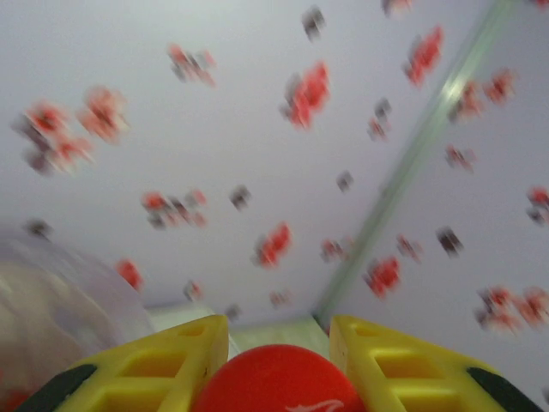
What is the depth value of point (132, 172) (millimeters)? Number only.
521
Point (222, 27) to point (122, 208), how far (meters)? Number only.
0.316
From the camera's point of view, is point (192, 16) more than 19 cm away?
yep
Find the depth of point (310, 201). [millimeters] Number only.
762
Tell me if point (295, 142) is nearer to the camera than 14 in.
nope
